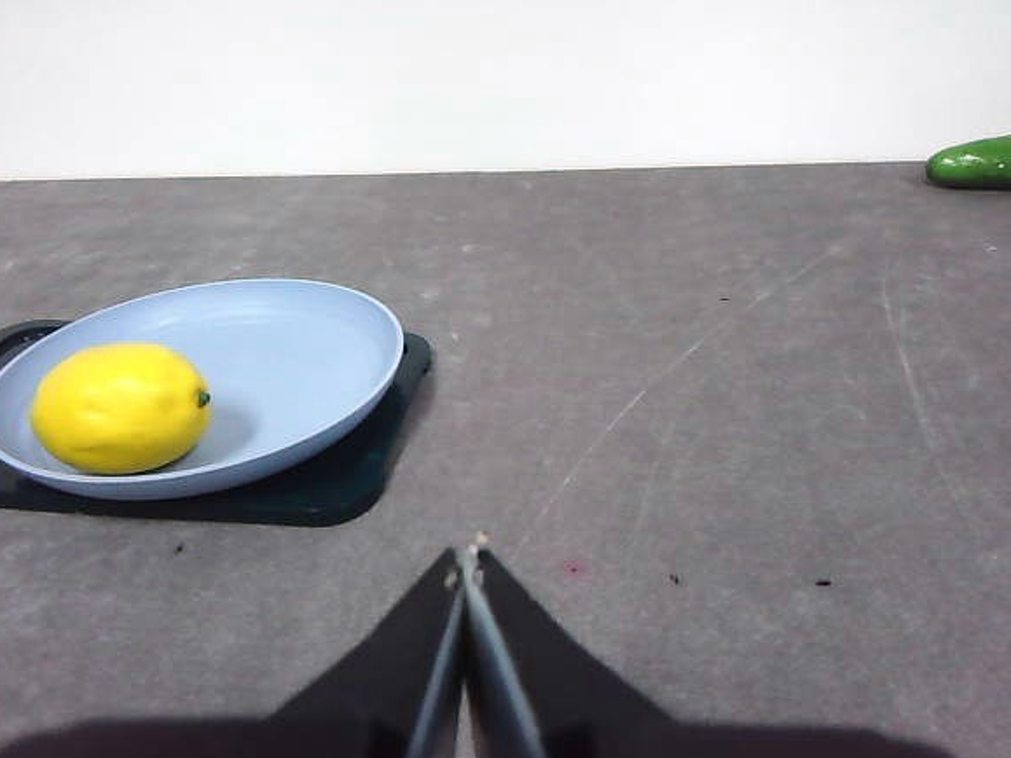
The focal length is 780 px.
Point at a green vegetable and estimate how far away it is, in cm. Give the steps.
Pixel: (969, 161)
Edge pixels: (967, 142), (967, 189)
Apparent size = 189 - 142 = 47 px
True size ~ 3.7 cm
Depth = focal length * true size / apparent size = 780 * 3.7 / 47 = 61.4 cm
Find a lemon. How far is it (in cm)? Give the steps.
Pixel: (123, 406)
Edge pixels: (119, 343), (119, 474)
Apparent size = 474 - 343 = 131 px
True size ~ 5.6 cm
Depth = focal length * true size / apparent size = 780 * 5.6 / 131 = 33.3 cm
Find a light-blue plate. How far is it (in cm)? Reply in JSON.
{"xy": [295, 350], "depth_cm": 43.2}
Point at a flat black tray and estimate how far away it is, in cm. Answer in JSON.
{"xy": [330, 481], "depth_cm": 34.6}
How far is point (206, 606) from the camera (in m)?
0.297
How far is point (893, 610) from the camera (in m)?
0.277
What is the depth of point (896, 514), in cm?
31.8
